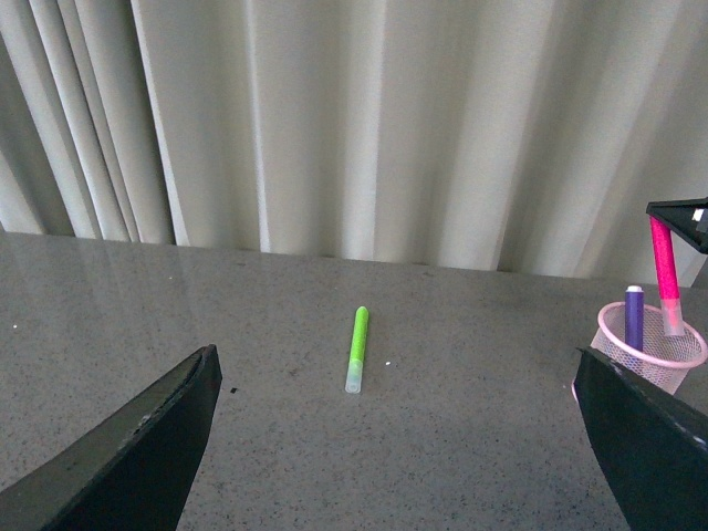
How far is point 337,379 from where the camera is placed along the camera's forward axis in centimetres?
46.0

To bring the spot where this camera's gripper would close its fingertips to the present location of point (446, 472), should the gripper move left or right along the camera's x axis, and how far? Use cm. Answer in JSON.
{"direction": "right", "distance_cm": 6.9}

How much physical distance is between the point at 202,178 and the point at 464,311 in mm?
412

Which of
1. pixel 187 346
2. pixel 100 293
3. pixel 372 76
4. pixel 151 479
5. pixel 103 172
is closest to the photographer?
pixel 151 479

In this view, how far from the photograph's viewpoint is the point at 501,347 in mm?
520

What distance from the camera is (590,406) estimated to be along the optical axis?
0.095 m

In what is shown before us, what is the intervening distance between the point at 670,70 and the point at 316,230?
497mm

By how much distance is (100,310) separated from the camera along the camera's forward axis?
0.547 meters

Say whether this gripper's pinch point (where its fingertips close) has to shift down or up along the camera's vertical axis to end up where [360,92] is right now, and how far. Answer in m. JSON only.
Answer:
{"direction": "up", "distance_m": 0.247}

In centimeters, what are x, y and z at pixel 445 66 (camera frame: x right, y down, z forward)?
(11.2, -25.3, 54.2)

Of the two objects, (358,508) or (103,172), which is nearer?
(358,508)

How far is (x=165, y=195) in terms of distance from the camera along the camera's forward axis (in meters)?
0.663

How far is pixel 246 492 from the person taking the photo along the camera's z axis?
1.140 feet

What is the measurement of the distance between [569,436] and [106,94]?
25.80 inches

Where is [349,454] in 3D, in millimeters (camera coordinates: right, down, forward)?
(-4, 158, 383)

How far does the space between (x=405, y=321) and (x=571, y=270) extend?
0.294m

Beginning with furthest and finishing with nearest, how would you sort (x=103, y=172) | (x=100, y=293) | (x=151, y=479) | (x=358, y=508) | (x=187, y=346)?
(x=103, y=172) > (x=100, y=293) > (x=187, y=346) > (x=358, y=508) > (x=151, y=479)

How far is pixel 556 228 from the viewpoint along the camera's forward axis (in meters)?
0.645

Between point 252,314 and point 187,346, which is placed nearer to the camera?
point 187,346

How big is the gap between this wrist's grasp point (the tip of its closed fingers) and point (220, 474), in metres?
0.320

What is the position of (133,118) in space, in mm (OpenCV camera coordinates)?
(-293, -203, 582)

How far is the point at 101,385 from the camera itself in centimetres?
43.9

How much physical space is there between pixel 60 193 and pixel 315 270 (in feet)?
1.385

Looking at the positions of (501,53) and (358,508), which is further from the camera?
(501,53)

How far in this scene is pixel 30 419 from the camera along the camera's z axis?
0.399 m

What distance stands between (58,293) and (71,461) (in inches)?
24.24

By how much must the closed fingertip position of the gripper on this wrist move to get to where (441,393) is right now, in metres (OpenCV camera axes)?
(0.081, 0.103, 0.349)
